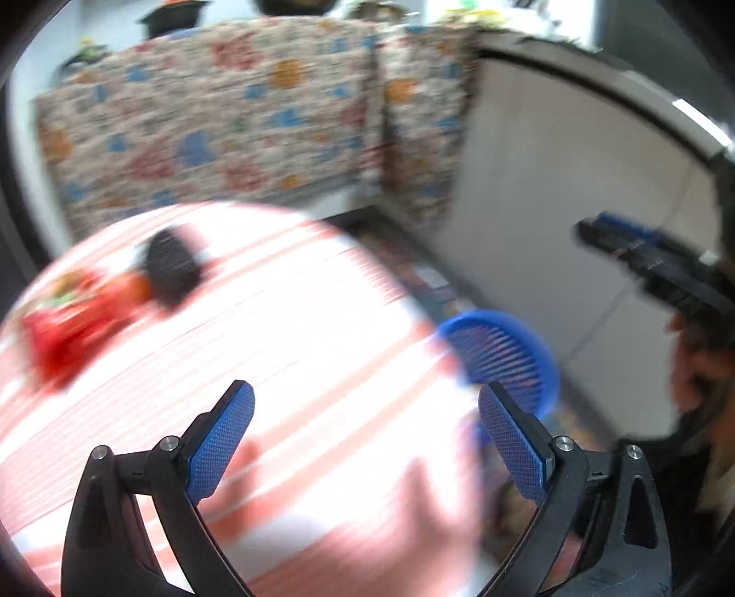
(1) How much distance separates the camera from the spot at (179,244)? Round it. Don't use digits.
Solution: twenty centimetres
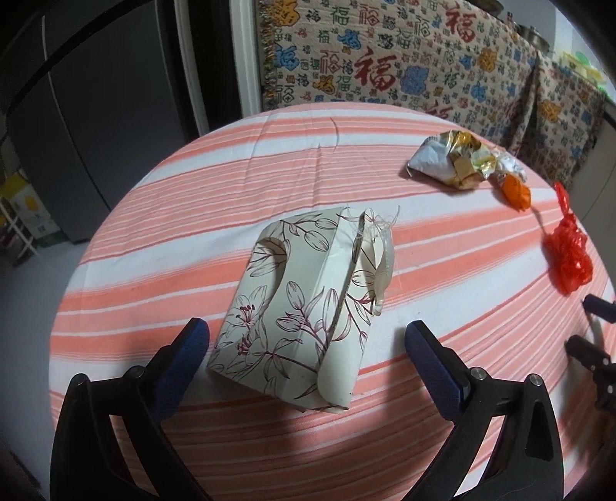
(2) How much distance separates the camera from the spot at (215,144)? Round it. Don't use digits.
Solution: twenty-two centimetres
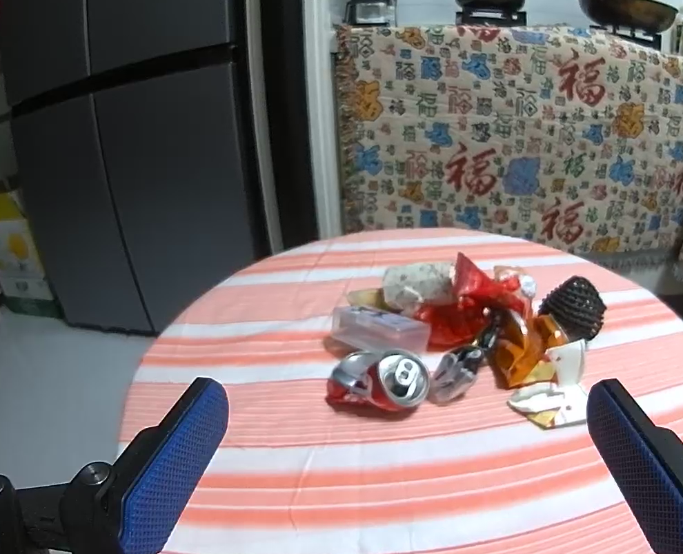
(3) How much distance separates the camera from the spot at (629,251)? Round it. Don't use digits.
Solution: ninety-four centimetres
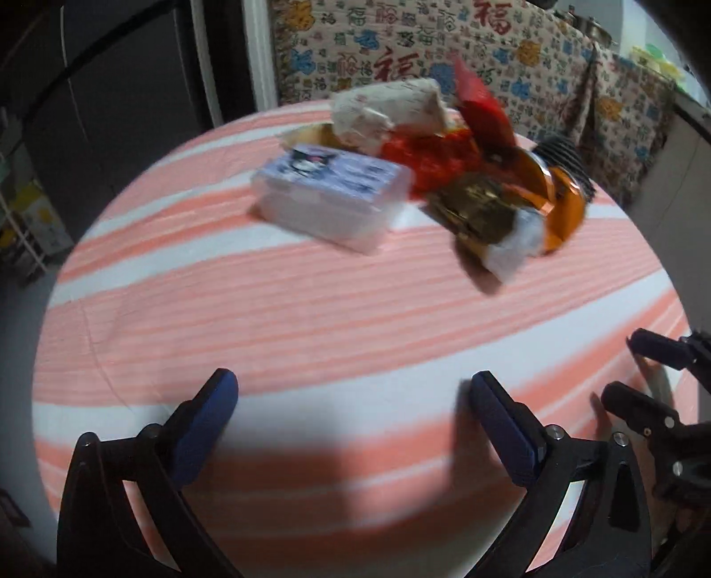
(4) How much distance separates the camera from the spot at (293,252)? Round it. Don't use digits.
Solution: sixteen centimetres
